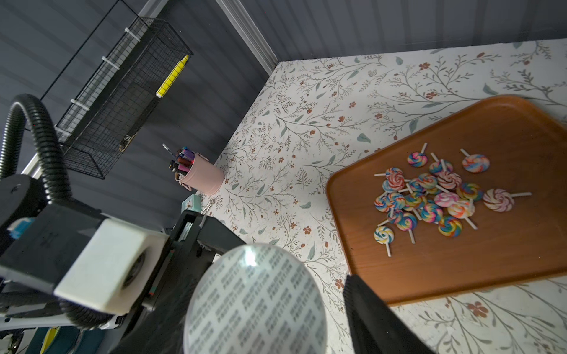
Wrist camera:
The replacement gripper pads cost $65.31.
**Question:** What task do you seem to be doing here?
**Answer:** Possibly picking up or sorting small swirly items

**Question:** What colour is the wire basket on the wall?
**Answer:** Black

**Question:** Nearer to camera: the brown tray @ <460, 269>, or pixel <74, 284>?
**Answer:** pixel <74, 284>

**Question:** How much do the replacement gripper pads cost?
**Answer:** The replacement gripper pads cost $65.31.

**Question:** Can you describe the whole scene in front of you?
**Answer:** A table with a floral-patterned covering holds a brown tray with a pile of colourful swirled lollipop-like pieces on it. A pink cup of pens stands near a grey ridged wall, where a black wire basket hangs. Parts of my gripper and a ribbed black cable show at the left and bottom of the view.

